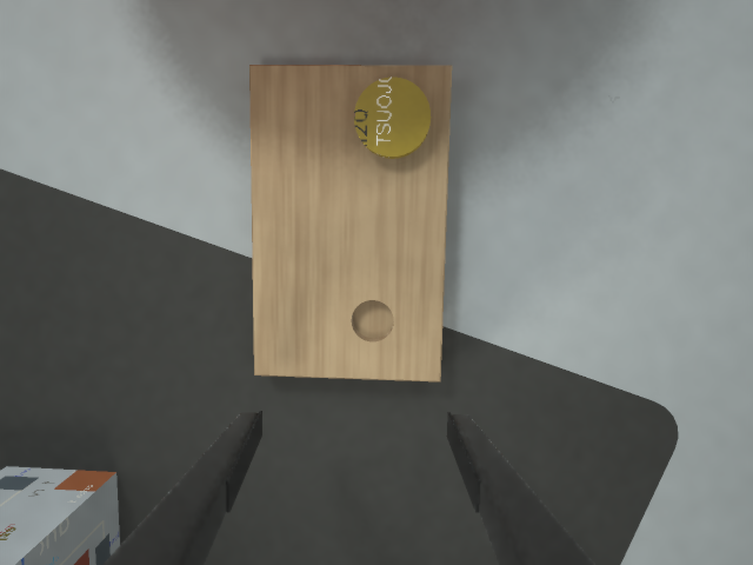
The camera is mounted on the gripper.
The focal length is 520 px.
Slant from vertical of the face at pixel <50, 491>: 0°
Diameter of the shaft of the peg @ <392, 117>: 0.025 m
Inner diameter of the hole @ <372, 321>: 0.015 m
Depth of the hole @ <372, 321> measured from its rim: 0.005 m
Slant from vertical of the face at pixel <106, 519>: 0°
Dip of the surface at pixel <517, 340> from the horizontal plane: 0°
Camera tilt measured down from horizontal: 81°
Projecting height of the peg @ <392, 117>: 0.007 m
